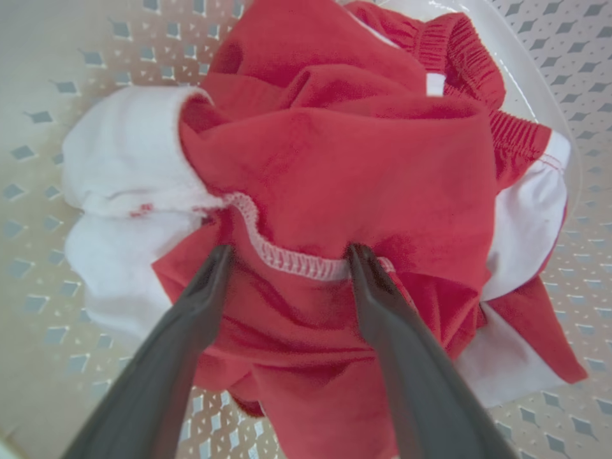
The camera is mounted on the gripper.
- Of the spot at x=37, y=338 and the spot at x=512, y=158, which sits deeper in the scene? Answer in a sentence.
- In terms of distance to the camera, between the spot at x=37, y=338 and the spot at x=512, y=158 the larger belongs to the spot at x=512, y=158.
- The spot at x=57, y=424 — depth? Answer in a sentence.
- The estimated depth of the spot at x=57, y=424 from the camera is 84 mm.
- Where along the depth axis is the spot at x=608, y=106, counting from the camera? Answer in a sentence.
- The camera sees the spot at x=608, y=106 at a depth of 154 mm.
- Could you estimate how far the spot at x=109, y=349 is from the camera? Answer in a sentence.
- From the lens, the spot at x=109, y=349 is about 115 mm away.
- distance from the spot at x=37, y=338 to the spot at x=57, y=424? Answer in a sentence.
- A straight line from the spot at x=37, y=338 to the spot at x=57, y=424 would be 29 mm long.
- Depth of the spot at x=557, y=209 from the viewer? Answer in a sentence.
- The scene depth at the spot at x=557, y=209 is 141 mm.
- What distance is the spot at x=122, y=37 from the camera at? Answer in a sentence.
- The distance from the camera to the spot at x=122, y=37 is 105 mm.
